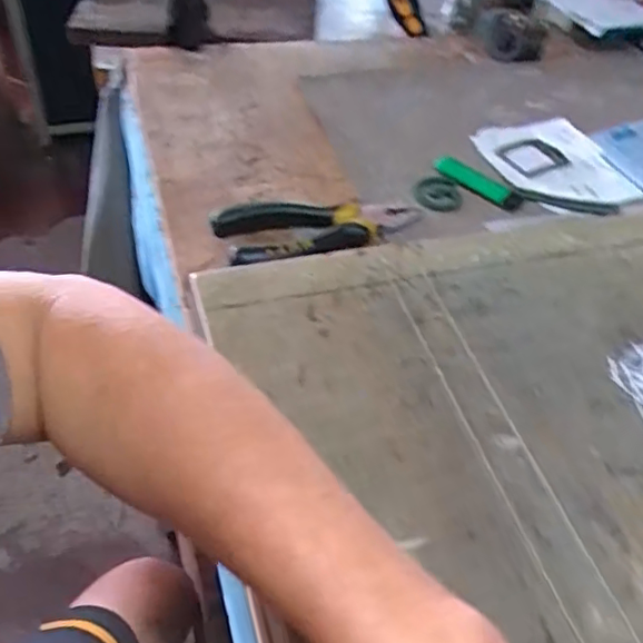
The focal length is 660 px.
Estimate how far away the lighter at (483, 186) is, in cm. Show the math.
Edges: (435, 159), (519, 206)
True size across the view ≈ 7.8 cm
Size in the image = √((519 − 435)² + (206 − 159)²) = 96 px
Depth = focal length × true size / size in the image = 660 × 7.8 / 96 = 53.6 cm
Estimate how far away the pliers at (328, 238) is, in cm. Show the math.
Edges: (217, 237), (418, 209)
True size across the view ≈ 14.7 cm
Size in the image = √((418 − 217)² + (237 − 209)²) = 203 px
Depth = focal length × true size / size in the image = 660 × 14.7 / 203 = 47.8 cm
